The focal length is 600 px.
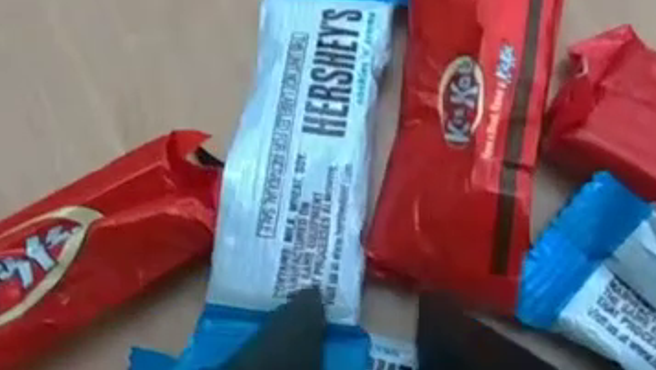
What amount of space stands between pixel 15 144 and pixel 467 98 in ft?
0.348

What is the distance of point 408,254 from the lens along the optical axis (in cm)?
10.9

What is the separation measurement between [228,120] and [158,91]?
0.019 meters

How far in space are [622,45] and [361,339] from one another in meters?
0.081

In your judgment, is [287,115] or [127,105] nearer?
[287,115]

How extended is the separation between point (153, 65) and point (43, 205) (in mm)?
44

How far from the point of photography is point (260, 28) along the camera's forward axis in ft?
0.432

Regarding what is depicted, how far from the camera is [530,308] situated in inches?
4.21

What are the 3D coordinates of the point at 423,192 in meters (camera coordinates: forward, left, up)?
(0.111, -0.018, -0.001)

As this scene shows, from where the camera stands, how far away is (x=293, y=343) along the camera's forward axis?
0.080 metres

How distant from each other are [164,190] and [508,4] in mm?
78

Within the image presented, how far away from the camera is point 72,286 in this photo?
0.374ft

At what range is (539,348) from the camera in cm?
11.1

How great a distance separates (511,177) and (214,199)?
0.186 ft

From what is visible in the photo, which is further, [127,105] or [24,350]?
[127,105]

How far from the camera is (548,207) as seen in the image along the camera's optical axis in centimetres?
12.3

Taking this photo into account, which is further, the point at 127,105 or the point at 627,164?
the point at 127,105

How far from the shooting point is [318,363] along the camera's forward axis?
0.088 metres

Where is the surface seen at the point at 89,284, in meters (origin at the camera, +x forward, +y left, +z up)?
(0.115, 0.047, -0.020)

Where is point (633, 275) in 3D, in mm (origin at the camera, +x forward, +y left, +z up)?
(104, -54, -16)

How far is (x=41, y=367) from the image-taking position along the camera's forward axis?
125 millimetres
